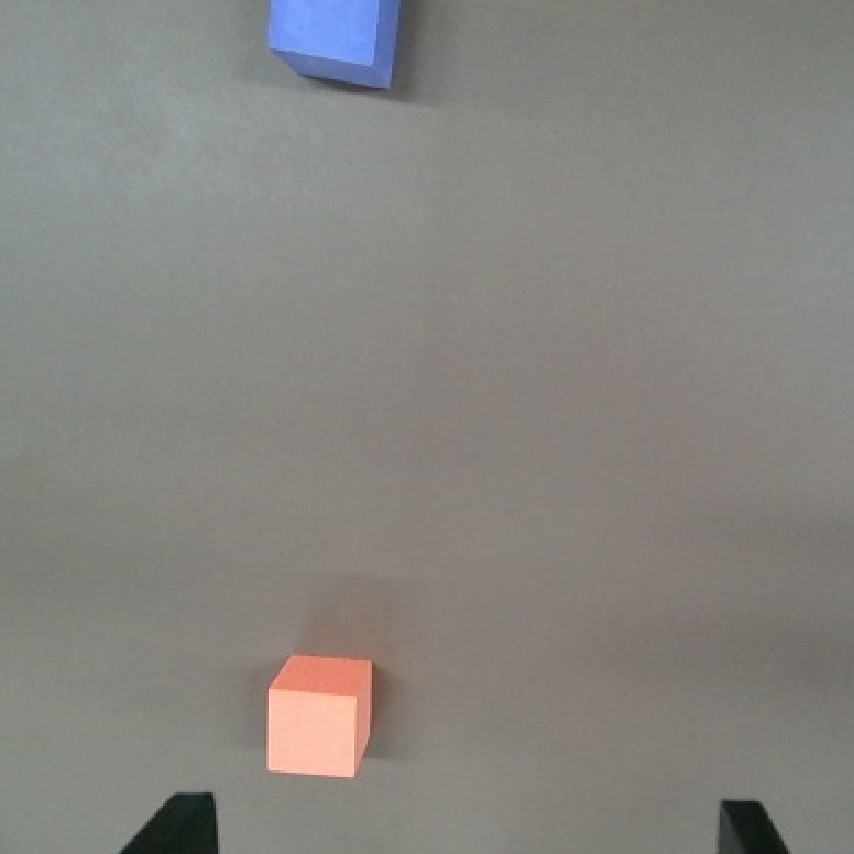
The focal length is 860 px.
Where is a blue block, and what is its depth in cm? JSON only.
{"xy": [333, 29], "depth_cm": 46.7}
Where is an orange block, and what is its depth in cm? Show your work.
Location: (318, 698)
Edge pixels: (314, 772), (324, 658)
Apparent span = √((324 − 314)² + (772 − 658)²) = 114 px
Real span ≈ 7.9 cm
Depth = focal length × real span ÷ apparent span = 860 × 7.9 ÷ 114 = 59.6 cm
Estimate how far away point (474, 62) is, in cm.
52.7
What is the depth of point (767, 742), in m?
0.645
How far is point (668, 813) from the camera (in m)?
0.660
